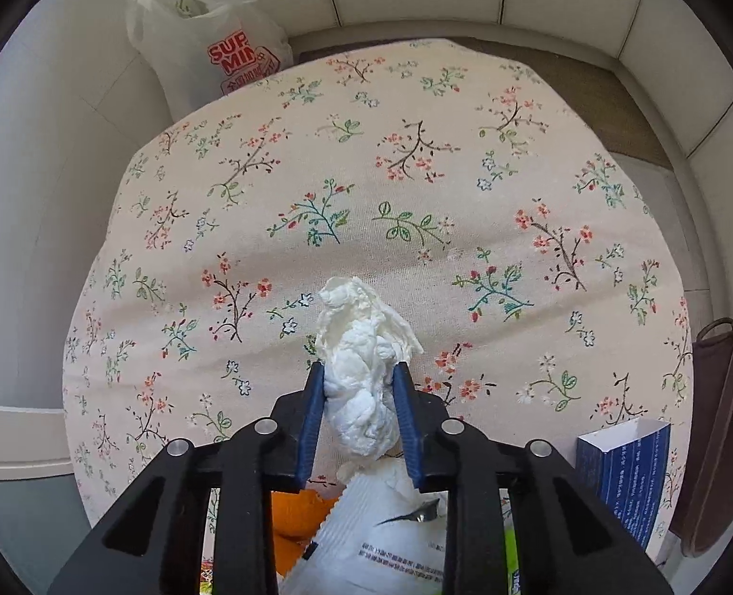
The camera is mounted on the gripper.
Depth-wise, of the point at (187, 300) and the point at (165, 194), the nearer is the point at (187, 300).
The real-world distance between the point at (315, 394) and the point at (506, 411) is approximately 10 cm.
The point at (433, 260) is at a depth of 15 cm.
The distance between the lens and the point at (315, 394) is 10 cm.
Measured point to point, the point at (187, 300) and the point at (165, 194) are 11 cm apart.
